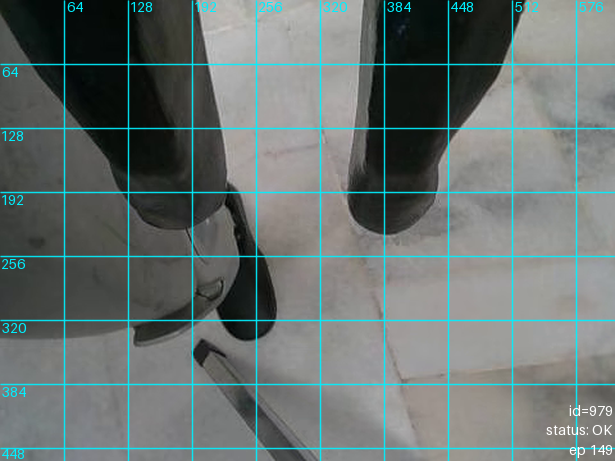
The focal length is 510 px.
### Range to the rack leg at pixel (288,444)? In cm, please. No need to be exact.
34 centimeters

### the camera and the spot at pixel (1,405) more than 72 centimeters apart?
nope

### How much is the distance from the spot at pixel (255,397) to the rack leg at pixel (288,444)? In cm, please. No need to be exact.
10 centimeters

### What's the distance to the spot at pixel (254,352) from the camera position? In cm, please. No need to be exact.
55 centimeters

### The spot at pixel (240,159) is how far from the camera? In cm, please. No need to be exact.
60 centimeters

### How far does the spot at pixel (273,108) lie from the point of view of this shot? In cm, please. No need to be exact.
60 centimeters

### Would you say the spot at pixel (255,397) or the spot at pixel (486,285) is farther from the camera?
the spot at pixel (486,285)

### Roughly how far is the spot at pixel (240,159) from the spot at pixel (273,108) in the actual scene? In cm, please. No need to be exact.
7 centimeters

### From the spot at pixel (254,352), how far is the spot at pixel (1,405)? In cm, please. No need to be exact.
27 centimeters

